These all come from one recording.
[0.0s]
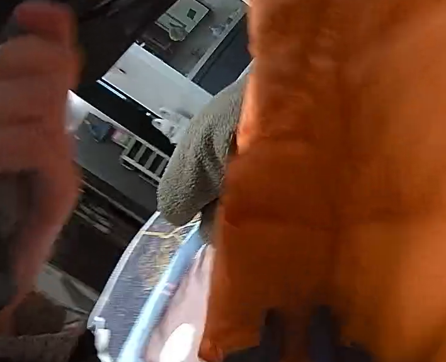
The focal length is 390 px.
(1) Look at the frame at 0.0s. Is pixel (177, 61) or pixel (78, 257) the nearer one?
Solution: From the camera's viewpoint, the closer of pixel (177, 61) and pixel (78, 257) is pixel (177, 61).
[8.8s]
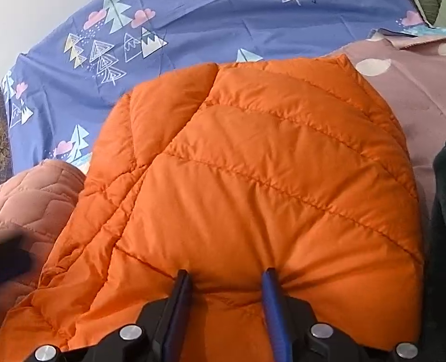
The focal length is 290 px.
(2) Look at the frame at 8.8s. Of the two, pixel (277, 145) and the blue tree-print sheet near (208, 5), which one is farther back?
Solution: Measured from the camera, the farther of pixel (277, 145) and the blue tree-print sheet near (208, 5) is the blue tree-print sheet near (208, 5).
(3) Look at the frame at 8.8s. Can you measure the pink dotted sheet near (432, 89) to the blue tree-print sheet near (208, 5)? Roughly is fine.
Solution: The pink dotted sheet near (432, 89) and the blue tree-print sheet near (208, 5) are 0.7m apart.
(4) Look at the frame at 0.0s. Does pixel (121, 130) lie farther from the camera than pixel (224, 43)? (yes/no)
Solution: yes
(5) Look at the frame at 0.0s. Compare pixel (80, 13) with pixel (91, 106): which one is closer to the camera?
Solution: Between pixel (80, 13) and pixel (91, 106), the one more in the foreground is pixel (80, 13).
